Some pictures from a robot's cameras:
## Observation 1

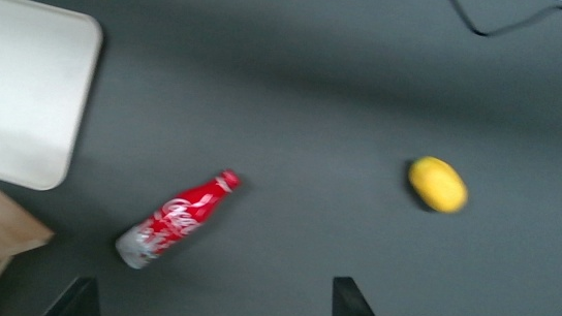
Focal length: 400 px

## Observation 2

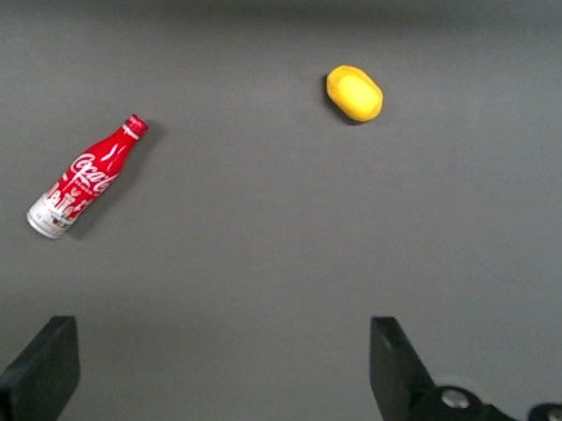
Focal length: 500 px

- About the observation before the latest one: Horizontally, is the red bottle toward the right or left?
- Left
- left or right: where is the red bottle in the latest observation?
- Left
